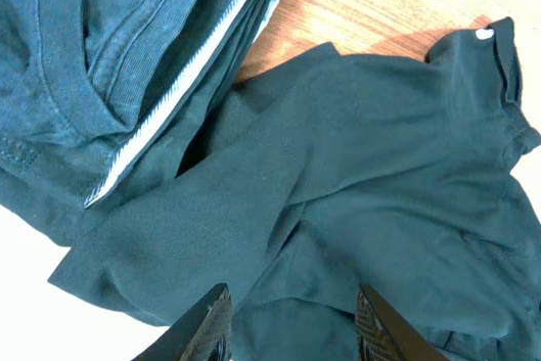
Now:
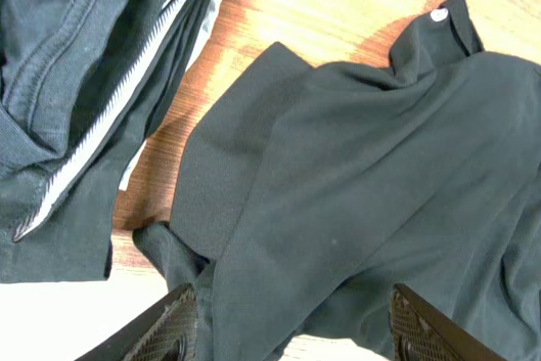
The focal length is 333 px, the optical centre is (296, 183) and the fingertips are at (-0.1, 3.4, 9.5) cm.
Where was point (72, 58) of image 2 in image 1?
[152, 35]
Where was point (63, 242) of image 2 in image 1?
[124, 212]
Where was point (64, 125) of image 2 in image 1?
[138, 100]
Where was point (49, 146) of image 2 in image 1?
[121, 119]
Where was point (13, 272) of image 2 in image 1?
[76, 236]
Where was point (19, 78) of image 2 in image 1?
[105, 50]
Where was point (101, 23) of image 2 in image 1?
[181, 2]
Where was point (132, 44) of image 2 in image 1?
[202, 26]
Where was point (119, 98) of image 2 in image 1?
[184, 78]
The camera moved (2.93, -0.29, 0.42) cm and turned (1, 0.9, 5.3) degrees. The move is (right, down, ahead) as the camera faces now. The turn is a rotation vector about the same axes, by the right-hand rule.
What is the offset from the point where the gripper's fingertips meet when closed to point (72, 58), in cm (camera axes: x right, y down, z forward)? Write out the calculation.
Same point in image 1: (152, 35)
Lens distortion: small
Corrected for the turn = (152, 35) rotated by (-1, -0.9, -5.3) degrees = (134, 55)
Shift in x = 134 - 72 = 62 px
Pixels from centre = 134 - 296 = -162 px
Depth = (focal length * move right - pixels from centre * move ahead) / shift = (333 * 2.93 - (-162) * 0.42) / 62 = (975.69 - (-68.04)) / 62 = 1043.73 / 62 = 16.8 cm
Right of the camera ~ -11.5 cm
Down from the camera ~ -6.4 cm
Offset = (right, down, depth) - fingertips = (-11.5, -6.4, 16.8) - (-0.1, 3.4, 9.5) = (-11.4, -9.8, 7.3) cm
Between the fingers? no
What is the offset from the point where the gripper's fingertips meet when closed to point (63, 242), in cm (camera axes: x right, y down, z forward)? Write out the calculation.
Same point in image 1: (124, 212)
Lens distortion: small
Corrected for the turn = (124, 212) rotated by (-1, -0.9, -5.3) degrees = (121, 234)
Shift in x = 121 - 63 = 58 px
Pixels from centre = 121 - 296 = -175 px
Depth = (focal length * move right - pixels from centre * move ahead) / shift = (333 * 2.93 - (-175) * 0.42) / 58 = (975.69 - (-73.5)) / 58 = 1049.19 / 58 = 18.1 cm
Right of the camera ~ -12.8 cm
Down from the camera ~ 3.3 cm
Offset = (right, down, depth) - fingertips = (-12.8, 3.3, 18.1) - (-0.1, 3.4, 9.5) = (-12.7, -0.1, 8.6) cm
Between the fingers? no
